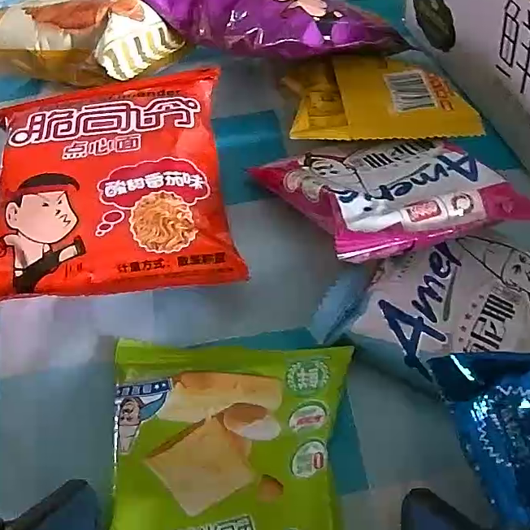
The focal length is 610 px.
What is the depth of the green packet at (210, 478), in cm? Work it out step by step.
Actual size ≈ 5.8 cm
Edges: (115, 477), (332, 480)
Apparent size = sqrt((332 - 115)^2 + (480 - 477)^2) = 217 px
Depth = focal length * actual size / apparent size = 610 * 5.8 / 217 = 16.3 cm
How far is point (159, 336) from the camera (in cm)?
19.4
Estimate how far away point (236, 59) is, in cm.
27.5
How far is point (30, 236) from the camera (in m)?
0.19
